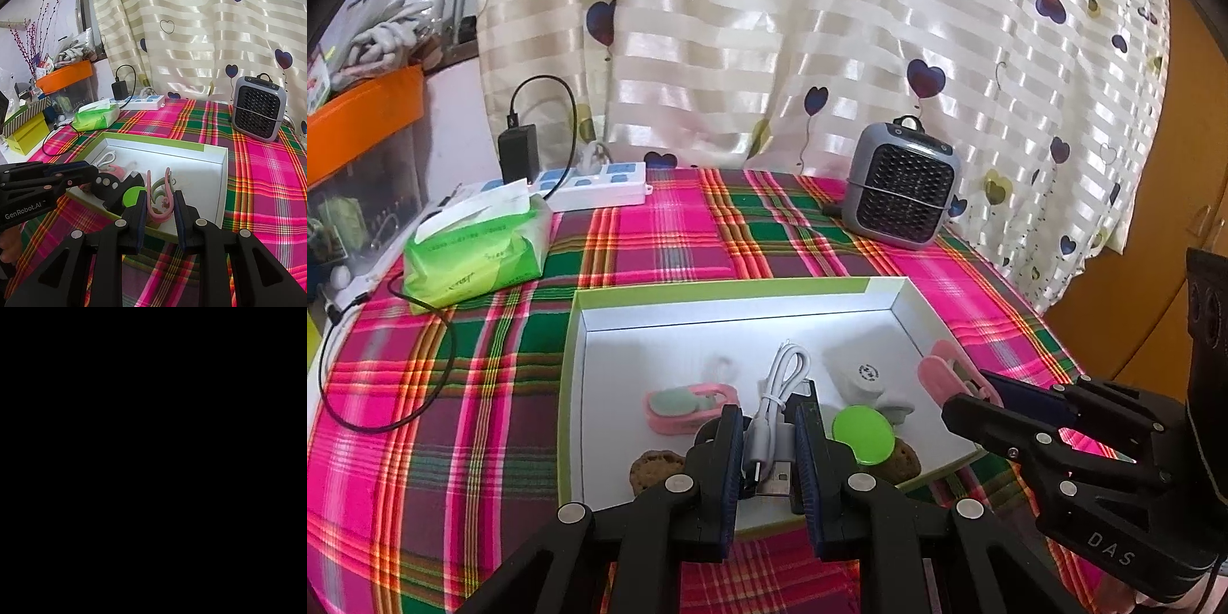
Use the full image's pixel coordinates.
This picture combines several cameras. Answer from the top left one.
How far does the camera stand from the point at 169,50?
0.372 meters

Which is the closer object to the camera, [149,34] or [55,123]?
[149,34]

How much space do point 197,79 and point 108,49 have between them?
0.360 meters

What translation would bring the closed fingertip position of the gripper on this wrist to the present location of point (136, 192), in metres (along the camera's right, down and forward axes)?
(-0.027, 0.007, 0.043)

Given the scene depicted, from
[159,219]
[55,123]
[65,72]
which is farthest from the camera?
[55,123]

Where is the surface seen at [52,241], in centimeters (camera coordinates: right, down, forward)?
(-15.4, 13.0, 14.9)

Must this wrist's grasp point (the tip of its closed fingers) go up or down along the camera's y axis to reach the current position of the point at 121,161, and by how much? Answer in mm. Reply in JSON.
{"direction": "up", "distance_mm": 27}

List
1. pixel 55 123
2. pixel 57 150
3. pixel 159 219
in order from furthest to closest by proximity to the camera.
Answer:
1. pixel 55 123
2. pixel 57 150
3. pixel 159 219

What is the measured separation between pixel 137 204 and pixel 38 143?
0.524 m

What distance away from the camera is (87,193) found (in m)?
0.214

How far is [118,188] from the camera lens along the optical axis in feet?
0.616

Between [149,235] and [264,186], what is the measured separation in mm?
188

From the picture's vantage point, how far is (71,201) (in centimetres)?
20.5

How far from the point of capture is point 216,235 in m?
0.062

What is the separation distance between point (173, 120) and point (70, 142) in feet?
0.944

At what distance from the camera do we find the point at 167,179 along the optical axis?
12.3 cm

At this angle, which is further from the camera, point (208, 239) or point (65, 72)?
point (65, 72)

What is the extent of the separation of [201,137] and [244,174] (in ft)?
0.417

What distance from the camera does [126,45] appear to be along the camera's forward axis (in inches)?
15.78

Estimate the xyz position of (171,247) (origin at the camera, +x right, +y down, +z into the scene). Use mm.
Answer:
(20, 107, 141)

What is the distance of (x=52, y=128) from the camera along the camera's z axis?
480 millimetres

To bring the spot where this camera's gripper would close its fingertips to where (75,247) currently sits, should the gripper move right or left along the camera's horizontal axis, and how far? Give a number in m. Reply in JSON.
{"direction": "left", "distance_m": 0.046}

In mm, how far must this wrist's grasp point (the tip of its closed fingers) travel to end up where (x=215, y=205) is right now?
93

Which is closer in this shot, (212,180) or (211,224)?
(211,224)

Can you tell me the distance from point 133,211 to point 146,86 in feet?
1.663

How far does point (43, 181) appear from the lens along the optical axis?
9.7 cm

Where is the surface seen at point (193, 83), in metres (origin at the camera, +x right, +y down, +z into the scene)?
(0.133, -0.238, 0.436)
